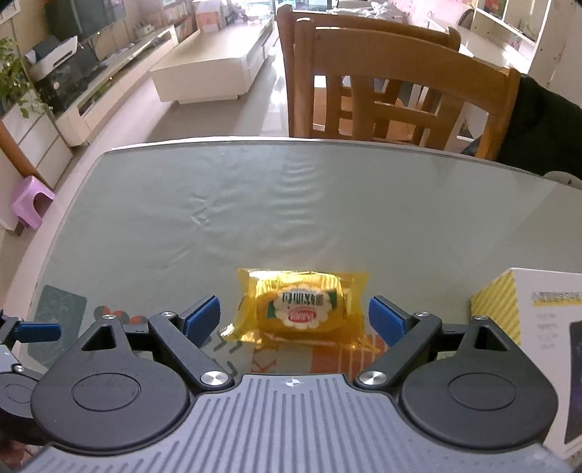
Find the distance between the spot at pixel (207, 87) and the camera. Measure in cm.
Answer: Roughly 155.0 cm.
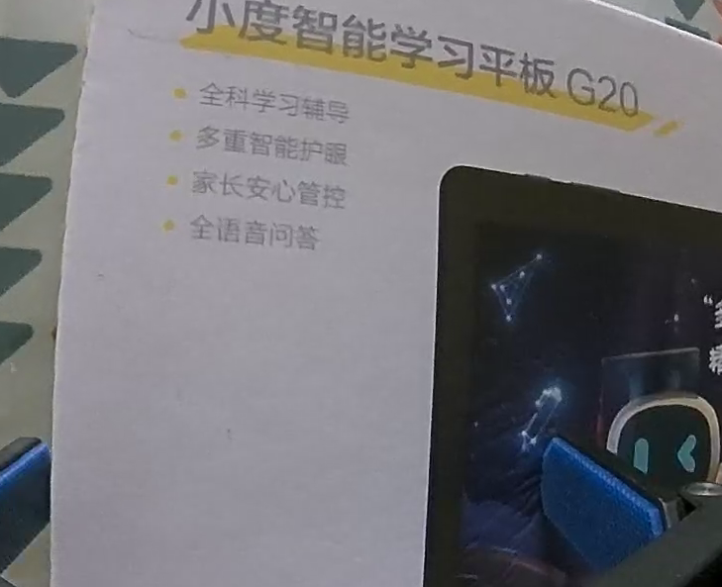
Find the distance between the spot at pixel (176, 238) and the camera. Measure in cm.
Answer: Roughly 12.6 cm.
